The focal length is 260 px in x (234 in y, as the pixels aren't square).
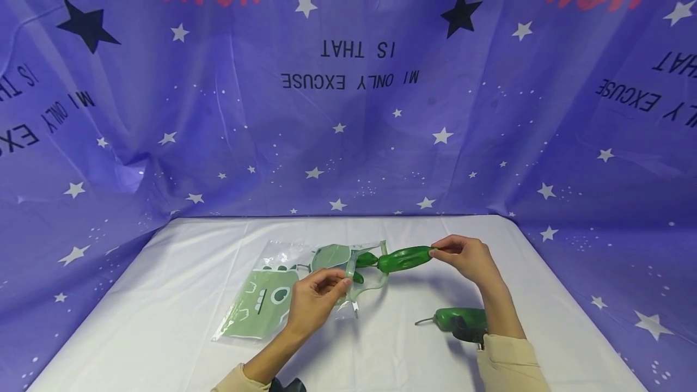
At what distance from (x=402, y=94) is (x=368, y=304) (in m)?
0.49

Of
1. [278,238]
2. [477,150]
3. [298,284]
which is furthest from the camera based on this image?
[278,238]

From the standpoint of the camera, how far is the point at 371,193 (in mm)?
675

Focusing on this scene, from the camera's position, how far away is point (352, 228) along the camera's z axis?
2.395 ft

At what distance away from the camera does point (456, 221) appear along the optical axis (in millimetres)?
761

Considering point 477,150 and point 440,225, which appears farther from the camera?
point 440,225

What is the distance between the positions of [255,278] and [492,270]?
478mm

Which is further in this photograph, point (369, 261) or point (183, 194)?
point (183, 194)

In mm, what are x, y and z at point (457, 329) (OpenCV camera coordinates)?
(176, 242, 416)

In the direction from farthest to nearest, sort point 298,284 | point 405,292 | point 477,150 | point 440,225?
point 440,225, point 477,150, point 405,292, point 298,284

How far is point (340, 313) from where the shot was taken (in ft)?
1.46

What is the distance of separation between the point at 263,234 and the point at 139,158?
32.8 cm

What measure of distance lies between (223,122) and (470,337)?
621mm

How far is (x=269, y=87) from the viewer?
0.47m

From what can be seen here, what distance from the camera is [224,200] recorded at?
687 millimetres

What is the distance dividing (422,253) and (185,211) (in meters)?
0.65

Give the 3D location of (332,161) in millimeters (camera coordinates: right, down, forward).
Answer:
(-41, -91, 607)

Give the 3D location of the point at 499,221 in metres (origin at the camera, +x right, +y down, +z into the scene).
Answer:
(0.438, 0.081, 0.749)

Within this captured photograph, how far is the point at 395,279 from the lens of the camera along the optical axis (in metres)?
0.59

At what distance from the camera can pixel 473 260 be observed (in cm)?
42.8

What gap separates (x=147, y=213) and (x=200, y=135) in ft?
0.77

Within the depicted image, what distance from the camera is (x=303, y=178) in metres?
0.63

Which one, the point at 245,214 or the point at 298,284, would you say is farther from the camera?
the point at 245,214
